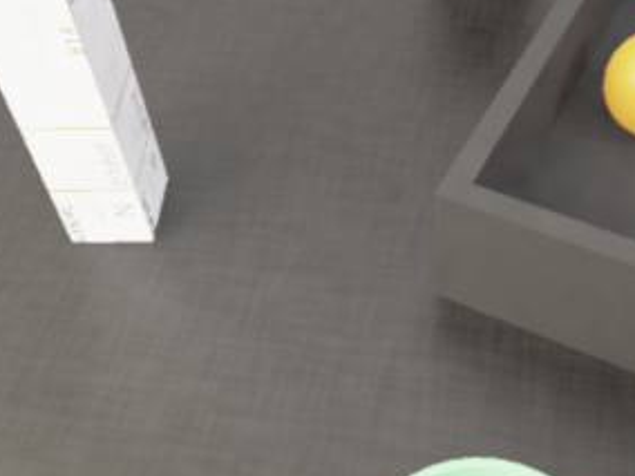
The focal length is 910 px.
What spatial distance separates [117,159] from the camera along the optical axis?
1.464 feet

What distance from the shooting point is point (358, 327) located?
0.447m

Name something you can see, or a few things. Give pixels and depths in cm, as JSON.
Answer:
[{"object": "box", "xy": [57, 50], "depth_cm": 39.5}]

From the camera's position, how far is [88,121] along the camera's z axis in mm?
427

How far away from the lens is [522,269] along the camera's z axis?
40.3 cm
